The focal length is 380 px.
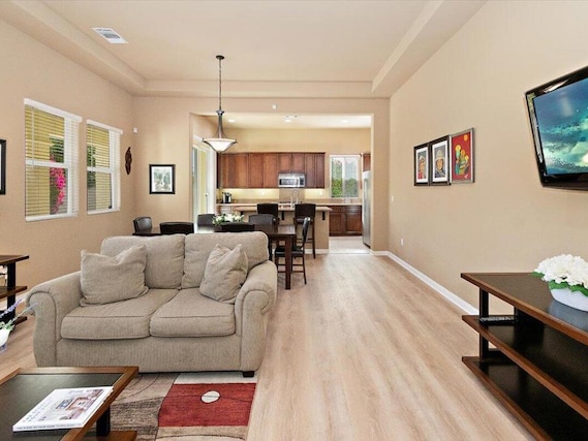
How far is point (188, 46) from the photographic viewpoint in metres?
5.29

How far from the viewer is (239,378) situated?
263cm

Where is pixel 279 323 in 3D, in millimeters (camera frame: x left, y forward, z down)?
(138, 3668, 998)

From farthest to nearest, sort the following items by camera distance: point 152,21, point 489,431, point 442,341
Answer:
point 152,21 > point 442,341 > point 489,431

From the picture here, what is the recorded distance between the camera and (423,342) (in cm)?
320

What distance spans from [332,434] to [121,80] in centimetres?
620

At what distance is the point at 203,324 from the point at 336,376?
0.99 m

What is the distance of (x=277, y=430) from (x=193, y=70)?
5.83 m

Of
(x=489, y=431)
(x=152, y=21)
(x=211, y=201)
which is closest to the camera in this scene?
(x=489, y=431)

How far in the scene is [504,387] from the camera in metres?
2.22

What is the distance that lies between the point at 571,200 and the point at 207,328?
259 cm

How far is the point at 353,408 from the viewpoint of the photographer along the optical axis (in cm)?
225

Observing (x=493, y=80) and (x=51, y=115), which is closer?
(x=493, y=80)

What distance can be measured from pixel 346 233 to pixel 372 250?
3094mm

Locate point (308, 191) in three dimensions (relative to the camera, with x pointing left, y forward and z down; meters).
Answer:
(-0.41, 10.70, -0.82)

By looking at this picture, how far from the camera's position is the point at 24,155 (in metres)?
4.38

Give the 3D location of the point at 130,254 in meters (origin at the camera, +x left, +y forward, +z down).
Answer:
(1.27, 2.98, 0.27)

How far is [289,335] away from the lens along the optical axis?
11.1ft

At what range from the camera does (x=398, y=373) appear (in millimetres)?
2665

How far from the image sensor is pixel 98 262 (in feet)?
9.26

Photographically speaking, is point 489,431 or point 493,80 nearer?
point 489,431

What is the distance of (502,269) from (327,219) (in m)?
4.57

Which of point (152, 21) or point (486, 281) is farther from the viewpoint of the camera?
point (152, 21)
